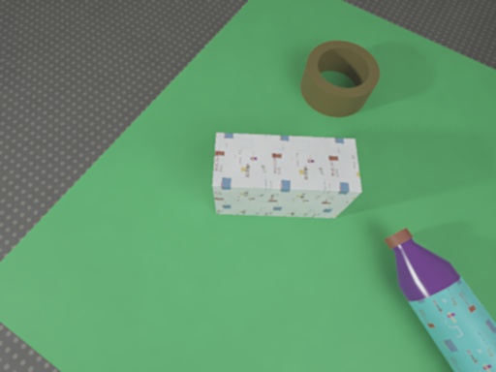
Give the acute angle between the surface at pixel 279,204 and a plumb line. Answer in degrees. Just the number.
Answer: 0
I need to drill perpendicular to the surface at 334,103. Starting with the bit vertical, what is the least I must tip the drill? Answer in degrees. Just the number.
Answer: 90
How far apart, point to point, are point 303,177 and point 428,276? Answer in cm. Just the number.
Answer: 17
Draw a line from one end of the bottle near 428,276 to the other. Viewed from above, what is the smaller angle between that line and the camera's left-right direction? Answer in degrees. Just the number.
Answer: 63
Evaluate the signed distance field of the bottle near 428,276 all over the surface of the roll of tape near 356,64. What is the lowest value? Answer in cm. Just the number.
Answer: 19
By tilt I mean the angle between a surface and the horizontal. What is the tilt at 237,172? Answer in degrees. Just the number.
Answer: 0
